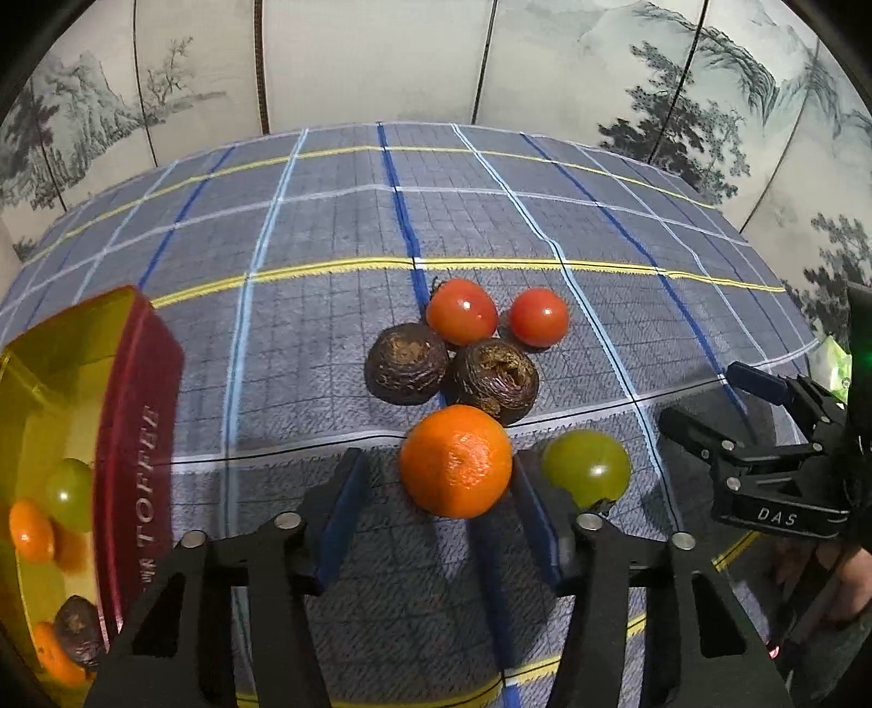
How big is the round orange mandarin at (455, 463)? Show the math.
Physical size ≈ 4.0 cm
Opposite edges: (416, 505), (496, 421)
Size in pixels = √((496 - 416)² + (505 - 421)²) = 116 px
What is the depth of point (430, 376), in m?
0.134
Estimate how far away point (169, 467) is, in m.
0.111
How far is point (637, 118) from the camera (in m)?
0.553
